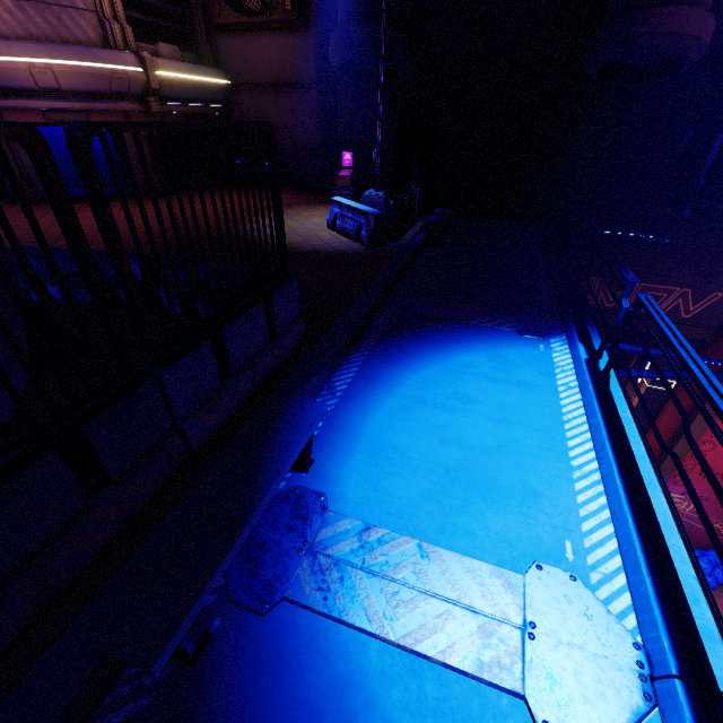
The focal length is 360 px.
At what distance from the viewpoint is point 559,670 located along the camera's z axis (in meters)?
2.35

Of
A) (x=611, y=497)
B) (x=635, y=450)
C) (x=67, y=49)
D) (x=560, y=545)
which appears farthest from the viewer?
(x=67, y=49)

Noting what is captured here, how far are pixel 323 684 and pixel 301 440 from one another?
1629 millimetres

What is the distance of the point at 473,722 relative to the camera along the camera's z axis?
2.16m

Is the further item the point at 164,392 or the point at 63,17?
the point at 63,17

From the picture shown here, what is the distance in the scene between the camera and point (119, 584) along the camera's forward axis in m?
2.15

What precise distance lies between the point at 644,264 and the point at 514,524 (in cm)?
1385

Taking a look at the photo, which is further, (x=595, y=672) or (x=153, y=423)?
(x=153, y=423)

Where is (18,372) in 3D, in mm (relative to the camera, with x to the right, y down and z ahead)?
(-3879, 121, 4090)

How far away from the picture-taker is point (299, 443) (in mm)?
3104

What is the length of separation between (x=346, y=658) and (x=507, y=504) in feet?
6.18

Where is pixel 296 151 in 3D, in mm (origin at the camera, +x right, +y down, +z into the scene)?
(-3156, -10181, 17562)

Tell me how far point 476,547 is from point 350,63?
1406 cm

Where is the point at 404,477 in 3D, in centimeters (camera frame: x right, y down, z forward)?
(44, 116, 363)

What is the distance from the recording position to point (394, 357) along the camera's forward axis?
5.45 m

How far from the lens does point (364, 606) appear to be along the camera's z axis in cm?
264

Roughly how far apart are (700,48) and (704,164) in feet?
8.62

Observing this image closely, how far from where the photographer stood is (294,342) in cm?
529

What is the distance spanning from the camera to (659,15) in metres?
8.12

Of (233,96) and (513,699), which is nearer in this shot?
(513,699)

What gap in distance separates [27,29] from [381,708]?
60.9 ft

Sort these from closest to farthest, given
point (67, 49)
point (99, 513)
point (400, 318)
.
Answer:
1. point (99, 513)
2. point (400, 318)
3. point (67, 49)

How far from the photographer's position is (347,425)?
13.9ft
